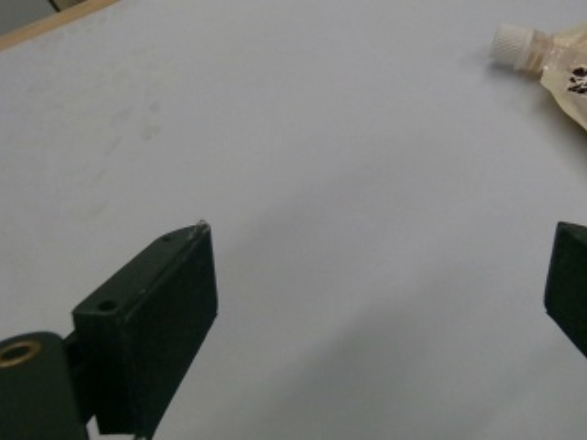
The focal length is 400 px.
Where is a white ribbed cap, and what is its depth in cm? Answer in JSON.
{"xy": [514, 37], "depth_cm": 19.9}
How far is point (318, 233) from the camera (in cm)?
17.2
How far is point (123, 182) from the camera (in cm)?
20.8
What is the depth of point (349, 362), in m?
0.139
